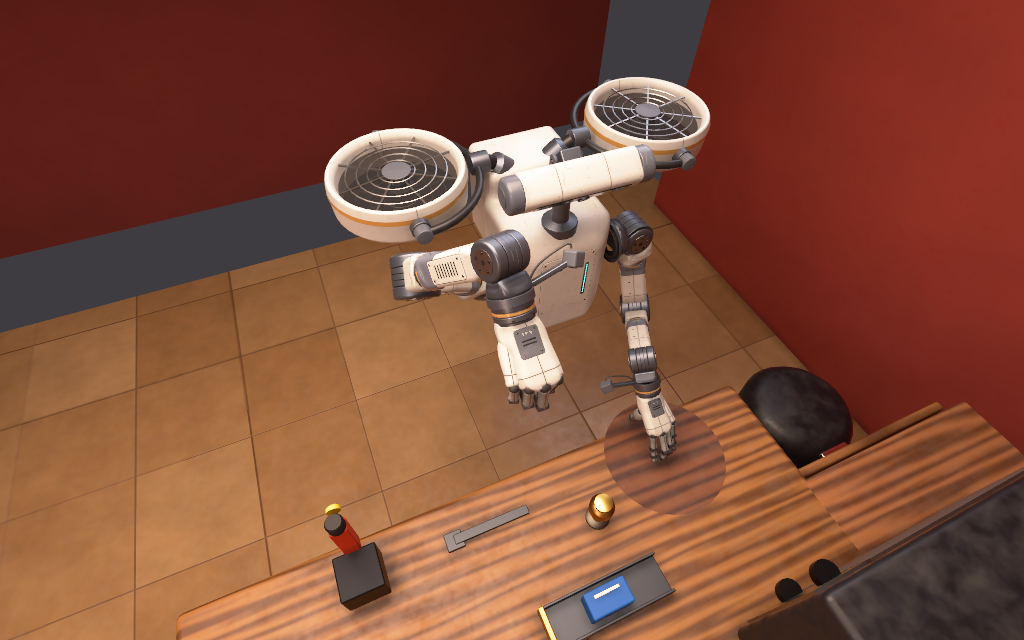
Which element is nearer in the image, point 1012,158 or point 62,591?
point 1012,158

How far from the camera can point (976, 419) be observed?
1.374 meters

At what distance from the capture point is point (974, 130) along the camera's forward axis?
61.76 inches

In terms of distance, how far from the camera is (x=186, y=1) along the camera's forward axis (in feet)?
7.777

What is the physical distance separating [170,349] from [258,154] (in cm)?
122.0

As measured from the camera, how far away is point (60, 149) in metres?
2.595

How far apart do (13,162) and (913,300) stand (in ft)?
13.175

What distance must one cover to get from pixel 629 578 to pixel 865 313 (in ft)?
5.361

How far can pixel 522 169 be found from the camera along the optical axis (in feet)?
3.792

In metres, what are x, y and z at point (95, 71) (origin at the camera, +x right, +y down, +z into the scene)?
(-1.932, -1.153, 2.423)

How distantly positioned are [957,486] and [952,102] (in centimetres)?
115.2

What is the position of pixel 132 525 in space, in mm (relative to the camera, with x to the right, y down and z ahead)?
(-1452, 786, 1999)

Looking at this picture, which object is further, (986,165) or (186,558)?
(186,558)

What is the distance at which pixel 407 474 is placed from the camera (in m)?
2.138

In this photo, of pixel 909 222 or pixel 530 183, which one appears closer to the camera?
pixel 530 183

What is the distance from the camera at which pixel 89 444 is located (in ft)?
7.218

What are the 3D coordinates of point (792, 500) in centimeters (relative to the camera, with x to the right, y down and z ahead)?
(66.3, 42.7, 123.5)

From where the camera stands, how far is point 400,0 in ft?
8.934

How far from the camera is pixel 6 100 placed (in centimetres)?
236.9

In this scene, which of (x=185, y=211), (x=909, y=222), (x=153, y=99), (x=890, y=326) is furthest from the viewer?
(x=185, y=211)

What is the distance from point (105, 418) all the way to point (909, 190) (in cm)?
329.2

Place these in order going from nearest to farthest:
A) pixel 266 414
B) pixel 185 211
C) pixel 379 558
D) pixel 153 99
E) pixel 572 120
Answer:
1. pixel 379 558
2. pixel 572 120
3. pixel 266 414
4. pixel 153 99
5. pixel 185 211

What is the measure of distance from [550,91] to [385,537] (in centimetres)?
312.3
